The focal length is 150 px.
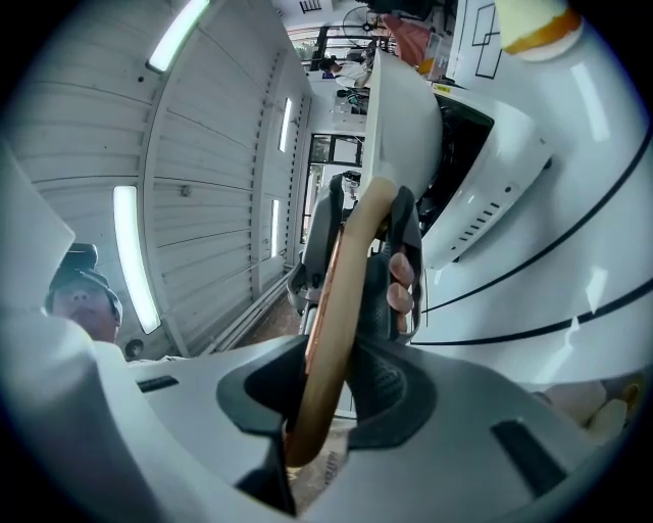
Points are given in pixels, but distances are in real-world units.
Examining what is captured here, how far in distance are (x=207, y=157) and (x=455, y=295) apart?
258.3 cm

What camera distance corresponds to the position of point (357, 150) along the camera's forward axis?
12.063 feet

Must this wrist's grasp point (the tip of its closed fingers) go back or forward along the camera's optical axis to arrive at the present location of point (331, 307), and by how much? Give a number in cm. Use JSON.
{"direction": "back", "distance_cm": 2.2}

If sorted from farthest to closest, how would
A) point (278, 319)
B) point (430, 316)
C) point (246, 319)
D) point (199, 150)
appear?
point (278, 319) > point (246, 319) > point (199, 150) > point (430, 316)

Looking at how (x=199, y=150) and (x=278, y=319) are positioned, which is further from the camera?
(x=278, y=319)

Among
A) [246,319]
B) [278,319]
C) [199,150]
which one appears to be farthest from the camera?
[278,319]

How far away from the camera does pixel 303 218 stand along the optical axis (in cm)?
409.6

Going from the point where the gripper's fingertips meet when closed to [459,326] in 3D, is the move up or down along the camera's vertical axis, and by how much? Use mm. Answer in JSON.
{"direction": "down", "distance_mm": 60}

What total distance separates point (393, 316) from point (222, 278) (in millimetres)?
2805

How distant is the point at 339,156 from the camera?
12.282 feet

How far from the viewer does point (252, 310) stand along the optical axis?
2659mm

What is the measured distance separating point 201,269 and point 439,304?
2.51 m

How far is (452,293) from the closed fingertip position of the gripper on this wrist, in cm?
28.2

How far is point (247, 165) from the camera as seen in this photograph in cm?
226.7

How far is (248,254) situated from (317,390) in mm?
3247

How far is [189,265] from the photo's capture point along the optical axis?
1.59 m

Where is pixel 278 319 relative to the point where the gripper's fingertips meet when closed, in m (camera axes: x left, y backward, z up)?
(1.007, -2.910, -1.162)

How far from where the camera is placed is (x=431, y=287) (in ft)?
1.06

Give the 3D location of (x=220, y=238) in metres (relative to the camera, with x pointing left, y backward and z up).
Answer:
(1.636, -2.097, 0.347)

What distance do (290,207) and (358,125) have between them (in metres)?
2.87

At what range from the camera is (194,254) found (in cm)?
165.2

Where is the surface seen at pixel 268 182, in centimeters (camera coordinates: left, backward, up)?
(122.2, -293.6, 166.2)

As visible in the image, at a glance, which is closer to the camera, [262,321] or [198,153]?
[198,153]

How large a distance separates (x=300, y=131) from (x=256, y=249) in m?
3.40

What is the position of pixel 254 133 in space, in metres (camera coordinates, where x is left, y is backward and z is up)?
(1.298, -2.150, 2.298)

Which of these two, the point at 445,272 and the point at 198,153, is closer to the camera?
the point at 445,272

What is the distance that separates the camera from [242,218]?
2511 millimetres
